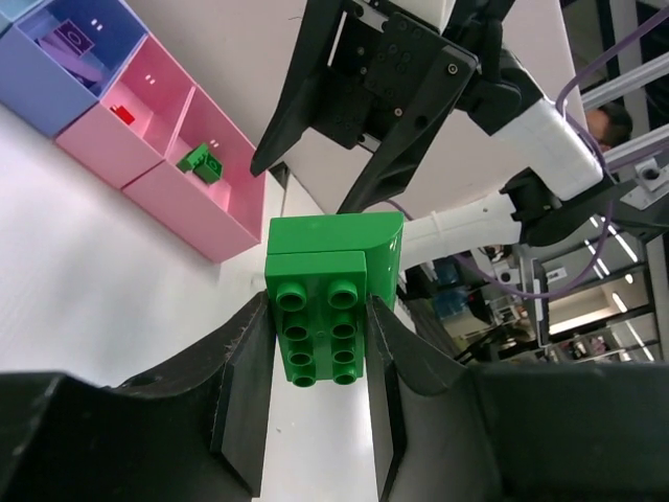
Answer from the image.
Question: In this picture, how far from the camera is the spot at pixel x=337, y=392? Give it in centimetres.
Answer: Roughly 65.3 centimetres.

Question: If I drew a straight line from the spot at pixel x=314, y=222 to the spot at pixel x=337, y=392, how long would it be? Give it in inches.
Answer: The distance is about 22.1 inches.

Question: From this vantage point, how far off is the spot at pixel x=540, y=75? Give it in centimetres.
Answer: 75.3 centimetres, roughly.

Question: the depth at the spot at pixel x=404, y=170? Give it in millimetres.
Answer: 290 millimetres, roughly.

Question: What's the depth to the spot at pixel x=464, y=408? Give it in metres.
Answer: Somewhere near 0.042 metres.

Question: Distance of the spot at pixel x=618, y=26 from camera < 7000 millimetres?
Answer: yes

